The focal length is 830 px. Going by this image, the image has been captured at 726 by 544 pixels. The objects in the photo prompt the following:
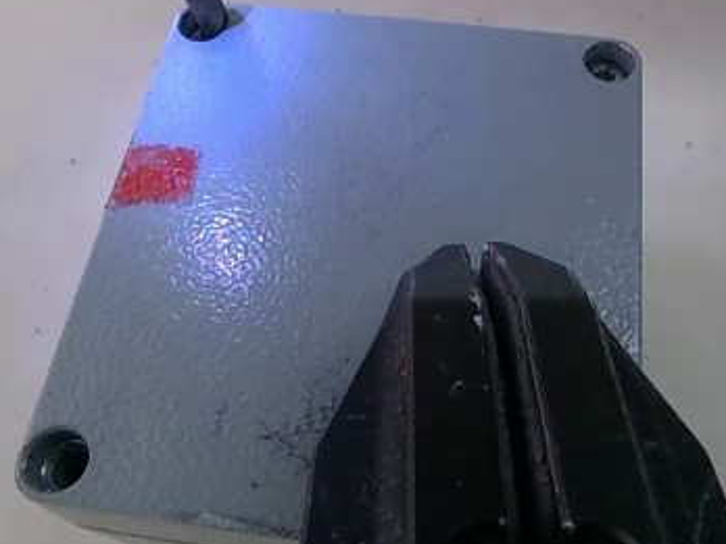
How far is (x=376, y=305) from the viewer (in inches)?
4.05

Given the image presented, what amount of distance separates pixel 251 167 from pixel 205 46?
0.075 feet

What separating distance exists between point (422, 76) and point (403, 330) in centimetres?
4.9

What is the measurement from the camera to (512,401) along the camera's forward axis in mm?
72

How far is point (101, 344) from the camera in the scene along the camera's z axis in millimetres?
102

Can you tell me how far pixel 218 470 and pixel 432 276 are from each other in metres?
0.03

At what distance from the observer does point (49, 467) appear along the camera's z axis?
3.85 inches

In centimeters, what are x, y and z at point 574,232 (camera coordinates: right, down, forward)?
(2.7, -0.5, 10.5)

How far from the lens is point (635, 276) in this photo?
98mm

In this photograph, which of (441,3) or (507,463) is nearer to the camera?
(507,463)

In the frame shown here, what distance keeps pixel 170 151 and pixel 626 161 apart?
6.3 cm

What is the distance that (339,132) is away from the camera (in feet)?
0.37

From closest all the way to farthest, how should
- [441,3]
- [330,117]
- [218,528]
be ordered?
[218,528], [330,117], [441,3]

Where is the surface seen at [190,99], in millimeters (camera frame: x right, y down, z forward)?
(-25, -25, 117)

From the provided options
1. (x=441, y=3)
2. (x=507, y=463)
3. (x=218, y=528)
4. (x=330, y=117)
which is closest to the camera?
(x=507, y=463)

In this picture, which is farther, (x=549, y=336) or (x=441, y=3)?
(x=441, y=3)

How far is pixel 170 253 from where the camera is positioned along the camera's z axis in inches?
4.20

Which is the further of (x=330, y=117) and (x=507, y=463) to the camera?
(x=330, y=117)

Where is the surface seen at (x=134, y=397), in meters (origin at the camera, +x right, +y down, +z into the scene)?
(-0.027, 0.015, 0.099)

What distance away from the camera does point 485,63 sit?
118 mm

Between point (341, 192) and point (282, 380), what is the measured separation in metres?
0.03

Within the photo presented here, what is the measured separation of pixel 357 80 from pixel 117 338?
4.9cm

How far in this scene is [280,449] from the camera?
9.5 centimetres
